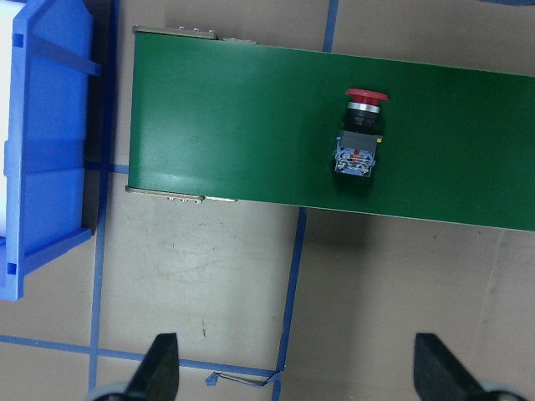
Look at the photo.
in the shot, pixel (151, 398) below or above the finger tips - below
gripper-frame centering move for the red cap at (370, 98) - 0.082 m to the right, 0.132 m up
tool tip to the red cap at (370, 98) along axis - 0.227 m
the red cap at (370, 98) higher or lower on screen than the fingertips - higher
